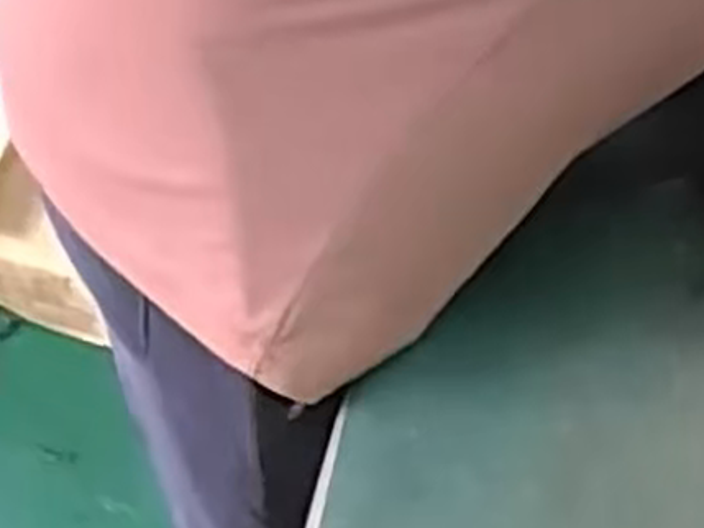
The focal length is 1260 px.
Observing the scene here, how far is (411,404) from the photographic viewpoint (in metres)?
0.63

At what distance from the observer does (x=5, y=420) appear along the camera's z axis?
5.017 ft

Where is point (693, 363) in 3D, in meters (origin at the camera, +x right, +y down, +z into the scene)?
(0.180, 0.052, 0.642)

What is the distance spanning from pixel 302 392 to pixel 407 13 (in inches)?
7.38

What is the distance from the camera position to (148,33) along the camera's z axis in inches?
23.02

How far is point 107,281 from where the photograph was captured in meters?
0.66

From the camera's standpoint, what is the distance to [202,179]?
585mm

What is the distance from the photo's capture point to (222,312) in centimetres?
60.2

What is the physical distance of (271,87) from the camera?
1.845 ft

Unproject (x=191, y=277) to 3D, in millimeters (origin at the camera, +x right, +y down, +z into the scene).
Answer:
(-74, 7, 607)

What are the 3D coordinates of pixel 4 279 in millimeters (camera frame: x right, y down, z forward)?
(-401, 20, 1537)

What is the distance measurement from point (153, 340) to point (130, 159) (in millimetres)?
98

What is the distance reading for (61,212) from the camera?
648mm

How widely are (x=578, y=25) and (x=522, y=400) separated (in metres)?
0.19

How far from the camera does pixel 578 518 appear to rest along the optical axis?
0.58 metres

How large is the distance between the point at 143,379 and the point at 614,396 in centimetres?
25.2
